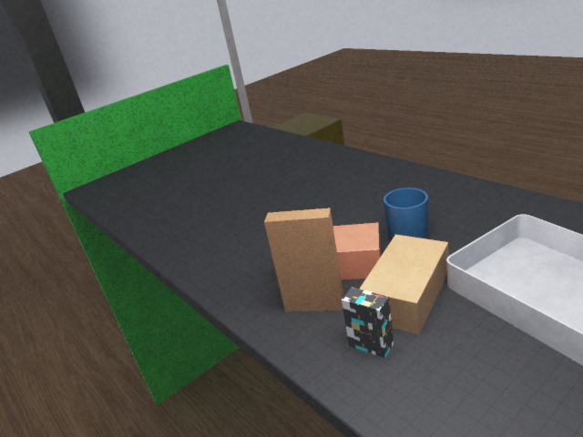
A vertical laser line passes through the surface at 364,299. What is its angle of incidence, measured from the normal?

around 0°

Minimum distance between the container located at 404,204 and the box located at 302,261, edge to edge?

around 6.0 in

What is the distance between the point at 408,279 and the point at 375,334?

around 4.1 in

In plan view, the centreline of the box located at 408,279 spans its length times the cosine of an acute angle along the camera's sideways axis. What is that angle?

around 59°

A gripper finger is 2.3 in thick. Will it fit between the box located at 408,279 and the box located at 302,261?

no

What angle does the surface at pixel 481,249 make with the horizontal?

around 90°

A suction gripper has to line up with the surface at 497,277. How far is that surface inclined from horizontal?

around 0°

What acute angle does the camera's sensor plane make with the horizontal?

around 61°

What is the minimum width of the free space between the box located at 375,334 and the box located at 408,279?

around 1.0 in

